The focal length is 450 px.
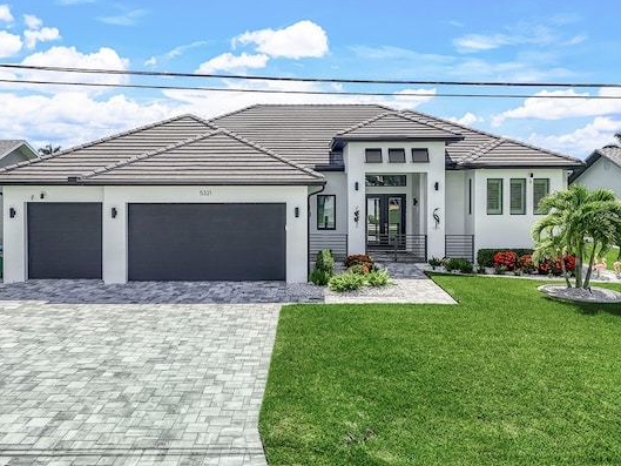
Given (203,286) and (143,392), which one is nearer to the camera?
(143,392)

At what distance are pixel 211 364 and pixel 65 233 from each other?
9.60 m

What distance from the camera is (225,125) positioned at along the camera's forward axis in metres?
23.2

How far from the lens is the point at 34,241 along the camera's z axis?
14.7 meters

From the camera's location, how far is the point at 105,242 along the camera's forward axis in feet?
47.1

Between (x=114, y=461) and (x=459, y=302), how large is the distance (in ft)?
30.7

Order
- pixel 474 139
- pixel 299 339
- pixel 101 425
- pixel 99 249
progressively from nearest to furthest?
pixel 101 425 < pixel 299 339 < pixel 99 249 < pixel 474 139

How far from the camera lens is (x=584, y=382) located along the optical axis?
709cm

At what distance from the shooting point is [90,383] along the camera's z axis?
708cm

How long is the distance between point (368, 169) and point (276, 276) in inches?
243

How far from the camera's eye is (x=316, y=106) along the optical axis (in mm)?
25125

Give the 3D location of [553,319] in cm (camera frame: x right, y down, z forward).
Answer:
(562, 201, 1057)

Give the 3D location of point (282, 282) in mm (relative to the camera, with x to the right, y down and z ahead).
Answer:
(-917, 1592, 14625)

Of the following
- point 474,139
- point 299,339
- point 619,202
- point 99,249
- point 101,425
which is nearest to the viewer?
point 101,425

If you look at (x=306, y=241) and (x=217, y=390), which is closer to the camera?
(x=217, y=390)

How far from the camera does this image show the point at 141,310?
11.3 meters

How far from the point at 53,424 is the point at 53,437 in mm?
353

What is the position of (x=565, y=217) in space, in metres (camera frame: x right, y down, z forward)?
(7.04, -0.43, 12.62)

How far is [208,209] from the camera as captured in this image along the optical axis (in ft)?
47.9

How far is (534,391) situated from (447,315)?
4063mm

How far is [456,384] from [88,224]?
12.5 m

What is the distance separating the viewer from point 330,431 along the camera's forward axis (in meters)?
5.62
